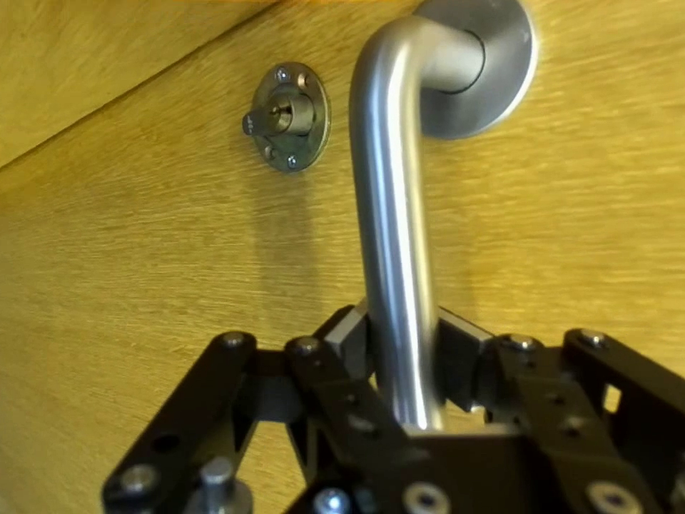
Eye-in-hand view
Quick one: depth of the light wooden door at (127, 285)?
=> 0.349 metres
Quick one: depth of pixel (272, 185)?
=> 0.235 metres
Quick one: depth of pixel (24, 459)?
=> 0.640 metres
